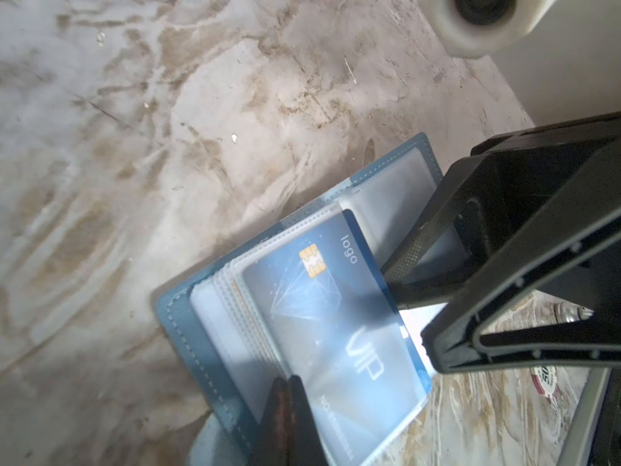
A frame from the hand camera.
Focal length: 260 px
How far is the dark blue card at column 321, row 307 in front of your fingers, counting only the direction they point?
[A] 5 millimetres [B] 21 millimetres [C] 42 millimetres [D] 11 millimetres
B
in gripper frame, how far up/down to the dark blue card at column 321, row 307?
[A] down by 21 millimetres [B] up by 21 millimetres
B
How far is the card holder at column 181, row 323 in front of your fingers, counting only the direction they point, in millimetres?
9 millimetres
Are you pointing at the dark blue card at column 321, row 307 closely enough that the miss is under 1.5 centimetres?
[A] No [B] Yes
A
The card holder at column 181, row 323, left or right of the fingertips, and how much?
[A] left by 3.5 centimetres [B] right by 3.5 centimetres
A
